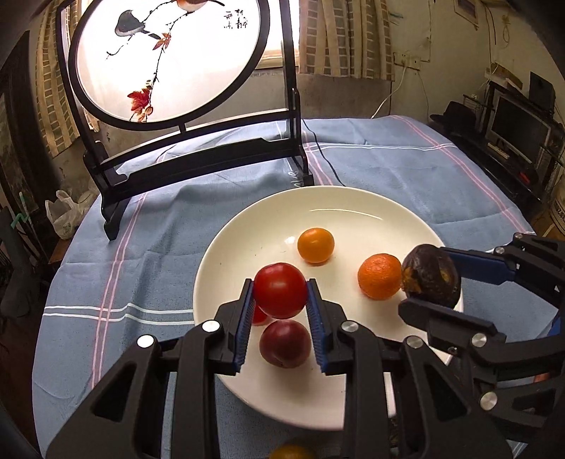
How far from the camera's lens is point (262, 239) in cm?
24.3

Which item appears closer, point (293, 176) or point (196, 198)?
point (196, 198)

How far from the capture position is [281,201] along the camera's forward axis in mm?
259

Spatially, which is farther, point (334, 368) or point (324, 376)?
point (324, 376)

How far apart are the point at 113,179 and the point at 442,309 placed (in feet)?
1.516

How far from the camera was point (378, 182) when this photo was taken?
324 mm

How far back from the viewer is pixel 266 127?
47.9 cm

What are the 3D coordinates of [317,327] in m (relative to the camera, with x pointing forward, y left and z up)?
(0.083, -0.016, -0.039)

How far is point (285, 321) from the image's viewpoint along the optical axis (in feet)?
0.491

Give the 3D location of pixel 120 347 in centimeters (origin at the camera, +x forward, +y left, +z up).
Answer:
(15.2, 16.1, -11.6)

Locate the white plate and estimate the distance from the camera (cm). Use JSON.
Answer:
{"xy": [226, 247], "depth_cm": 22.1}

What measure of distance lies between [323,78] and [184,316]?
1047 mm

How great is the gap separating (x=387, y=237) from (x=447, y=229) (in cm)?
11.6

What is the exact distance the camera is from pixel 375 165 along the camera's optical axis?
0.361 m

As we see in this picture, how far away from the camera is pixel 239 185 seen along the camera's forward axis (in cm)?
34.8

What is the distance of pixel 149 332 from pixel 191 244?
4.94 inches

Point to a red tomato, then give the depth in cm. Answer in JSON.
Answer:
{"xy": [280, 290], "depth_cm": 10.5}

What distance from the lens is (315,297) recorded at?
0.331ft

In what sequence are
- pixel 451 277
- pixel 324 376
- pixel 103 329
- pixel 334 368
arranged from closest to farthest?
1. pixel 334 368
2. pixel 451 277
3. pixel 324 376
4. pixel 103 329
